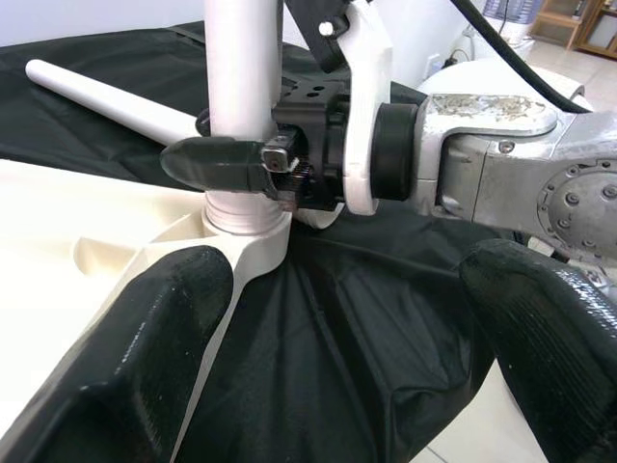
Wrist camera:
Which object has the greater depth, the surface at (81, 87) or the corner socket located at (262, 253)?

The surface at (81, 87)

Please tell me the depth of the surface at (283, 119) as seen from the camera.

15.8 cm

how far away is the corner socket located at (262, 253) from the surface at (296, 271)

2.3 cm

